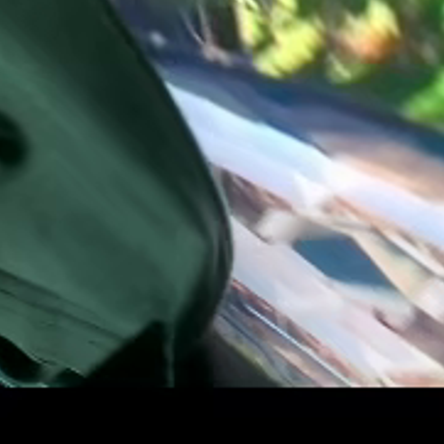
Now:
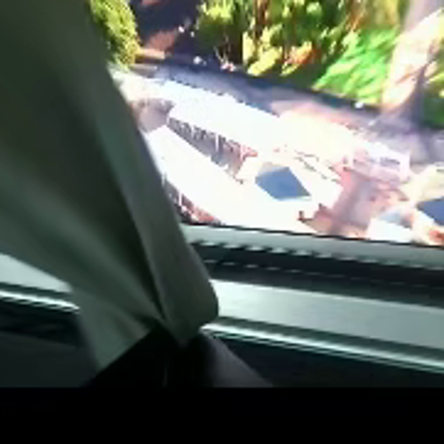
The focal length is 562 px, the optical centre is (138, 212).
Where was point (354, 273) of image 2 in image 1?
out of view
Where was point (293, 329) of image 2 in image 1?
out of view
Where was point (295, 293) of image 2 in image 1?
out of view
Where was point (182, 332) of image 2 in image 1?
on the gripper
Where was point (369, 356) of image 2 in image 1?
out of view
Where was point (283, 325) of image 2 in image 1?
out of view
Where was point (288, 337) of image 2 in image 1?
out of view
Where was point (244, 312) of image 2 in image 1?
out of view
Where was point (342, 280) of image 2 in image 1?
out of view
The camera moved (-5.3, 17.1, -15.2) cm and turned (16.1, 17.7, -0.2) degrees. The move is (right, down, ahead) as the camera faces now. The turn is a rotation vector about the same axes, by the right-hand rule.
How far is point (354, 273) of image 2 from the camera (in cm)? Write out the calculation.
Same point in image 1: out of view, so can't triangulate
Estimated depth ≈ 35.9 cm
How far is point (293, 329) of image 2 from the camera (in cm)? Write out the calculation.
Same point in image 1: out of view, so can't triangulate
Estimated depth ≈ 37.0 cm
